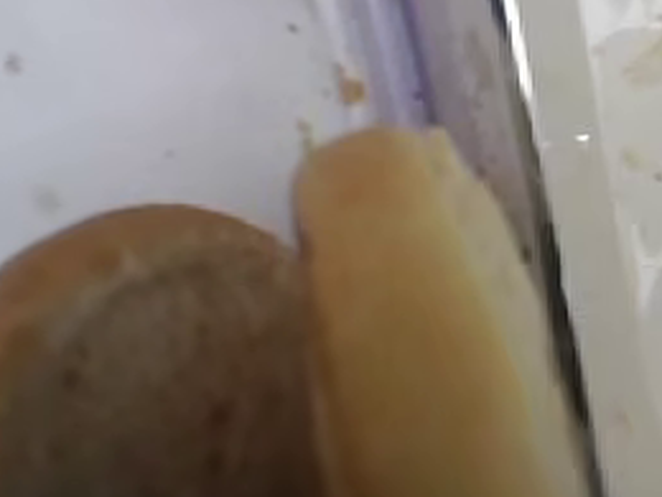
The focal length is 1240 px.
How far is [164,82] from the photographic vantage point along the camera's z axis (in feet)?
0.546

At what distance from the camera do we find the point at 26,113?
0.170 metres

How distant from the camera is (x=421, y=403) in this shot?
0.272 ft

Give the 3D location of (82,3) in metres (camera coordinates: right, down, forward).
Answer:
(-0.031, -0.031, 0.164)

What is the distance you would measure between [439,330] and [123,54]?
92 mm

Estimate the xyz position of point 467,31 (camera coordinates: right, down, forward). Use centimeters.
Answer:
(1.7, -2.7, 16.0)

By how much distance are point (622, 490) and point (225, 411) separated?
7.9 centimetres

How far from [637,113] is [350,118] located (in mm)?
37

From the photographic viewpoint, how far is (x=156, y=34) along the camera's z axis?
0.164 m

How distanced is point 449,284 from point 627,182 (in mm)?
82

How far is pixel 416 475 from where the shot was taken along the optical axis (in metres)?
0.081

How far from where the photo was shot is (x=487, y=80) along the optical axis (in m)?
0.161

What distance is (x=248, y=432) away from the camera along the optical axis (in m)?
0.120

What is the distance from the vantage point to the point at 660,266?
166 mm

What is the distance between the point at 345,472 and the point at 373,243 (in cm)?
1.7

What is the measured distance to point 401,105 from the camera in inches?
6.46

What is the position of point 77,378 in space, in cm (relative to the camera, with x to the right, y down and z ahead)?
(-2.1, 1.1, 10.5)

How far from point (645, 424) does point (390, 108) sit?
57mm
